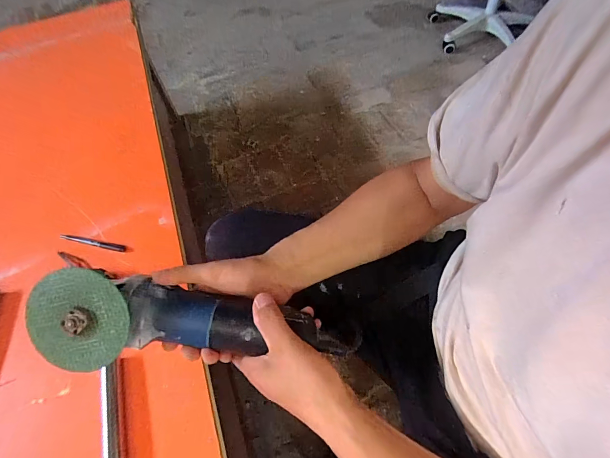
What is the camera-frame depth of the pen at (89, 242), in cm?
57.6
